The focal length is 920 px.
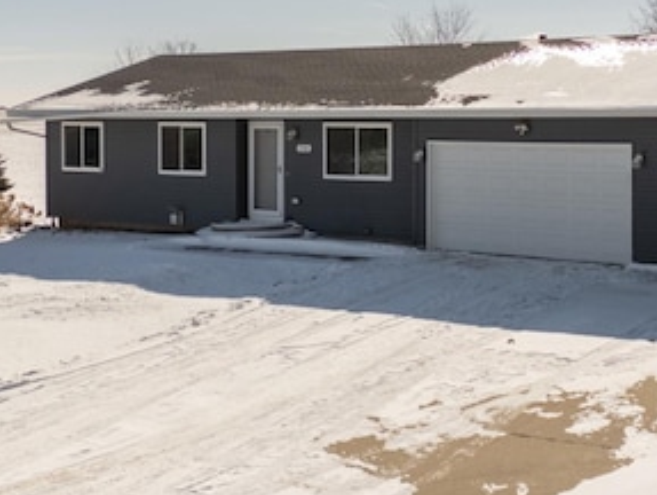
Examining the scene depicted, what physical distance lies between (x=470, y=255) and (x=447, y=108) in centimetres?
239

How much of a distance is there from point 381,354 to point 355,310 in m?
1.94

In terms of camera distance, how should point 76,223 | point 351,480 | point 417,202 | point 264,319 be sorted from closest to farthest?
point 351,480, point 264,319, point 417,202, point 76,223

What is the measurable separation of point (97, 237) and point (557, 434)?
13.4 meters

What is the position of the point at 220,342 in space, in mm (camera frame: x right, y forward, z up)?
(-1130, 10480, -1003)

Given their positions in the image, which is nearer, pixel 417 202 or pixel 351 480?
pixel 351 480

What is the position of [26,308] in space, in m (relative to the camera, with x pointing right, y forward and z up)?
(-3.70, 12.35, -0.70)

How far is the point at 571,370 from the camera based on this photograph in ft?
28.5

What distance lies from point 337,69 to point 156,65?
5827 millimetres

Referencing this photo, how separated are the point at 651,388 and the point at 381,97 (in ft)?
29.9

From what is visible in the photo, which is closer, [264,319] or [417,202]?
[264,319]

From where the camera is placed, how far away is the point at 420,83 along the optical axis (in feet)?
53.9

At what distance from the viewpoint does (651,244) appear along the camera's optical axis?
42.7 feet

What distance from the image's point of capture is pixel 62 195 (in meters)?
20.5

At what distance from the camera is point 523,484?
6.20 meters

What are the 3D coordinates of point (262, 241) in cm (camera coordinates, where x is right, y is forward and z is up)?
(-110, 1619, 13)

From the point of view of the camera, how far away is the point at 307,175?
16.8 meters

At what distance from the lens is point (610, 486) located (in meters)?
6.01

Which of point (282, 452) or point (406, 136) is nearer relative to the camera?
point (282, 452)

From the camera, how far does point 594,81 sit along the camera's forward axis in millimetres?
14331

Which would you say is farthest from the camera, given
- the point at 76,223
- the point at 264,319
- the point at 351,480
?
the point at 76,223

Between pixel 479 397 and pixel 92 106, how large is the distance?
44.6 feet

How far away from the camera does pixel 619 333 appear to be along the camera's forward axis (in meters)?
9.90
